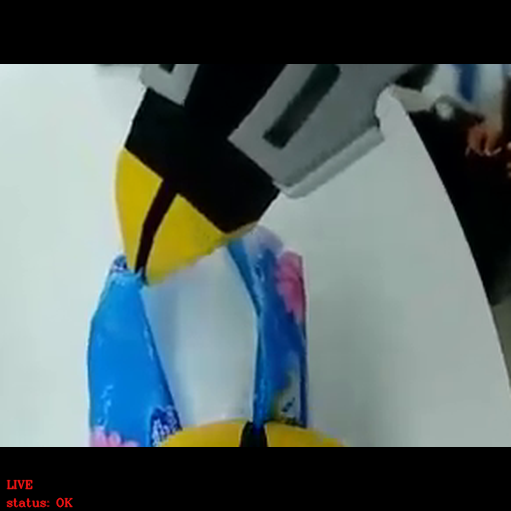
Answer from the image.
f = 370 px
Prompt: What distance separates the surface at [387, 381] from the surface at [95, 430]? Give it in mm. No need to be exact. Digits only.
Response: 171

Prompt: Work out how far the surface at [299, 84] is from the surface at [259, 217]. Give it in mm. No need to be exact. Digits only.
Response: 40

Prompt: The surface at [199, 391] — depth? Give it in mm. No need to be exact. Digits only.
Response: 189

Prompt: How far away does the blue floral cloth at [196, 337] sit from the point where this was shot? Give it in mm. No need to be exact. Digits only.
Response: 206

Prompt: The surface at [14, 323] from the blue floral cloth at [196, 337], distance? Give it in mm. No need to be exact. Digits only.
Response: 111

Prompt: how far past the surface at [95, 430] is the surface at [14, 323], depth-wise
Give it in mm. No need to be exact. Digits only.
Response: 50

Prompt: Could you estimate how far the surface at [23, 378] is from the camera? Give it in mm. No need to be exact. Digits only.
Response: 167

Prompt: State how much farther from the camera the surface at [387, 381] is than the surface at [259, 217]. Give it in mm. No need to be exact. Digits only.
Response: 109

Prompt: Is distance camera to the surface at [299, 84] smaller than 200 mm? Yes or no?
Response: Yes

